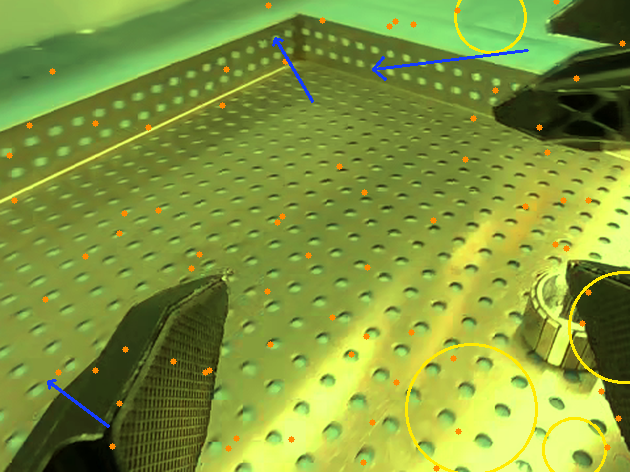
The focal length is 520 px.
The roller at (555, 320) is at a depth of 198 mm.
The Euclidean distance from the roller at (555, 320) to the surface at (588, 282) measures 114 mm.
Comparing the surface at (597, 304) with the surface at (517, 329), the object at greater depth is the surface at (517, 329).
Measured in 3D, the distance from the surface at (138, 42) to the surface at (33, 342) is 356 mm.
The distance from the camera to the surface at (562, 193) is 290 mm.
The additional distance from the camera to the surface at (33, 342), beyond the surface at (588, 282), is 139 mm.
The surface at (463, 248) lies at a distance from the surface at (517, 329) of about 55 mm.
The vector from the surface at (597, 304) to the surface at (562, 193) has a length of 222 mm.
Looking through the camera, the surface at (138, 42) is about 500 mm away.
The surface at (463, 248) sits 264 mm from the camera.
